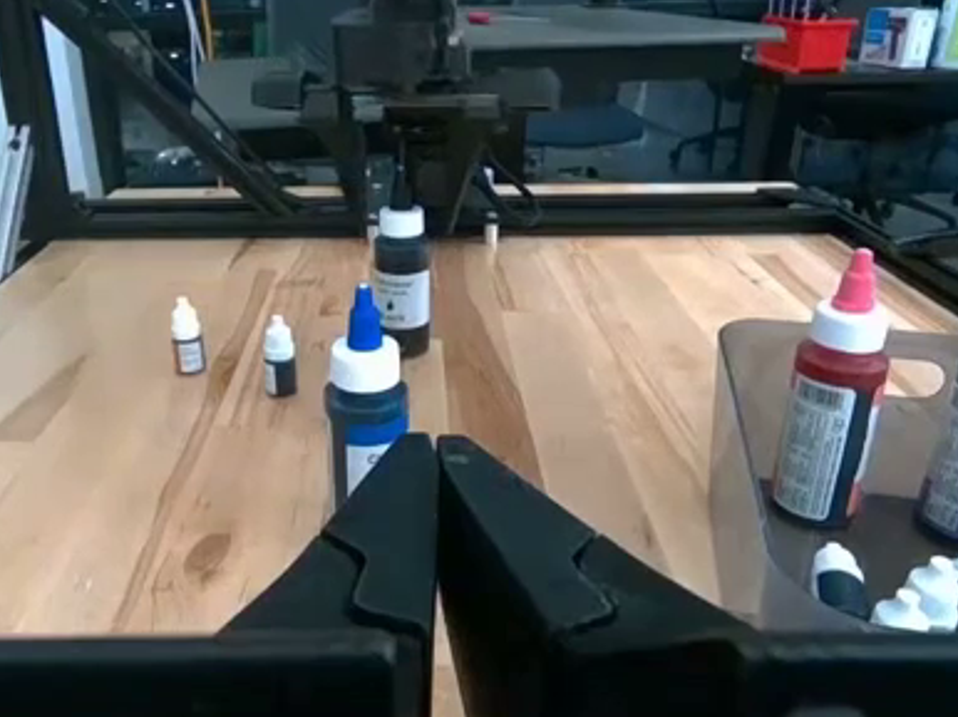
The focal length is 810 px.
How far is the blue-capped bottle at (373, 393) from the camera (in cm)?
31.8
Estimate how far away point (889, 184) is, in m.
3.190
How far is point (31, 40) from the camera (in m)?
0.701
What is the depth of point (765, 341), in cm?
35.9
